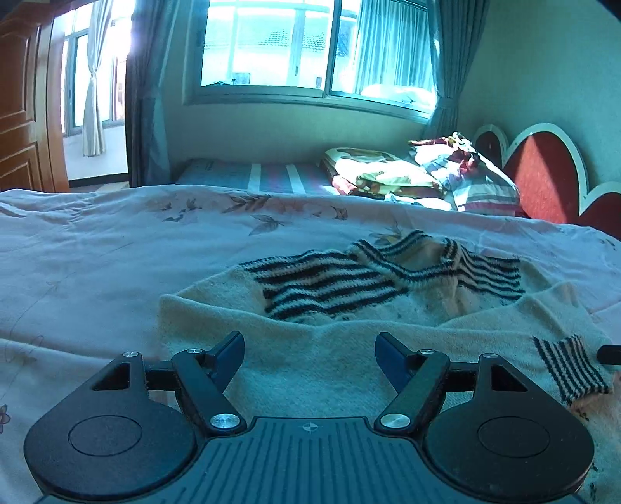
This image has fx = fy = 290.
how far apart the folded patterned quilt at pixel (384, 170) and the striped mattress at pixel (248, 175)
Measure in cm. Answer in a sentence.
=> It comes to 72 cm.
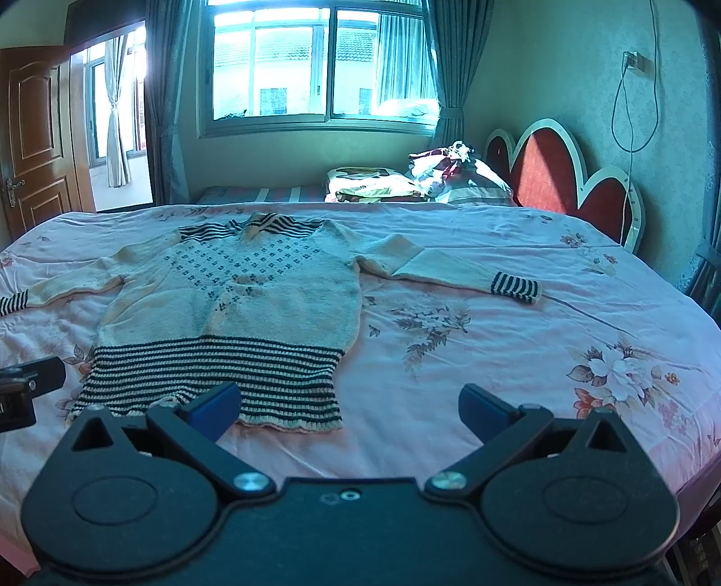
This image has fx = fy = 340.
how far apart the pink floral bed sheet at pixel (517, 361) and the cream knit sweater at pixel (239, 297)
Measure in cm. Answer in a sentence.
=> It comes to 40 cm.
